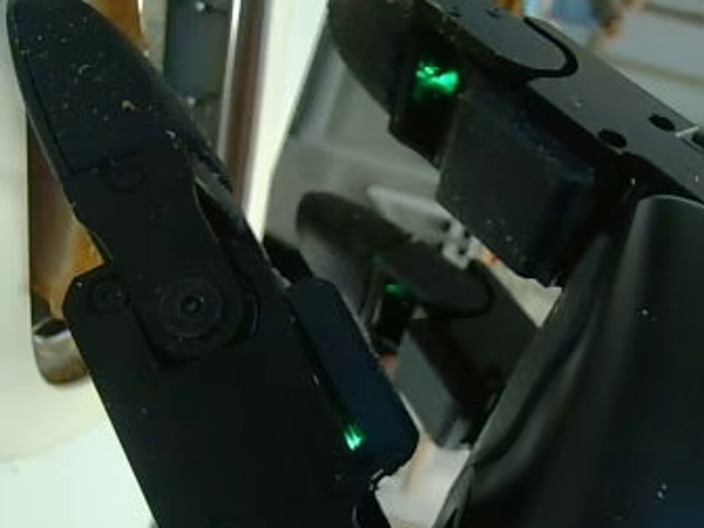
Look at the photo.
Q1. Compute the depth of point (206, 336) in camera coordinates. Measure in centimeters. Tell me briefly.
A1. Roughly 7.6 cm from the viewpoint.

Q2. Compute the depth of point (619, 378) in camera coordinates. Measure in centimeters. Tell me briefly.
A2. Roughly 5.8 cm from the viewpoint.

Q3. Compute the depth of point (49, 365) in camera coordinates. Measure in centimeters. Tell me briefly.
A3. Roughly 15.0 cm from the viewpoint.

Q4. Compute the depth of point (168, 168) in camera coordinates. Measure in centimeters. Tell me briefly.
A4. Roughly 8.3 cm from the viewpoint.

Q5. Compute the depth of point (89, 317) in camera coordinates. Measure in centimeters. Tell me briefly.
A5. Roughly 7.9 cm from the viewpoint.

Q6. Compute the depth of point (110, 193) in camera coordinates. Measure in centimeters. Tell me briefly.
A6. Roughly 8.3 cm from the viewpoint.

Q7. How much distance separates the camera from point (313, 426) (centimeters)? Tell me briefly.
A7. 7.2 cm or so.

